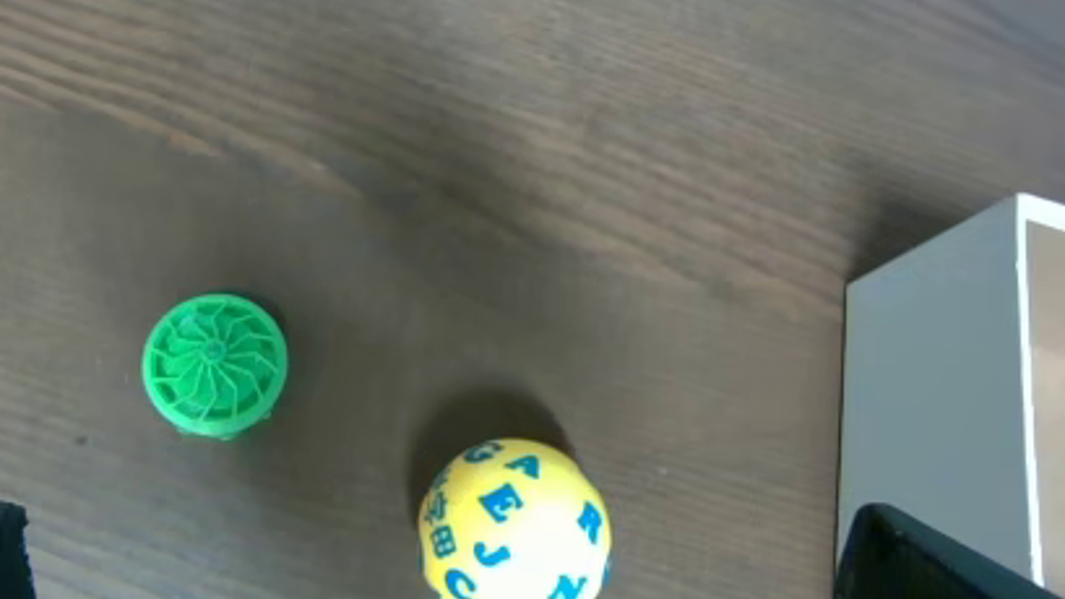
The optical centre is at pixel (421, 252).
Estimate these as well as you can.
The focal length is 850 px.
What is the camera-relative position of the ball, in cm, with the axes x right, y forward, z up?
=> 2.8, 26.6, -8.4
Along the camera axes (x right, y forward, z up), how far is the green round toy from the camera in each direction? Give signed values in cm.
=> -7.5, 30.8, -3.7
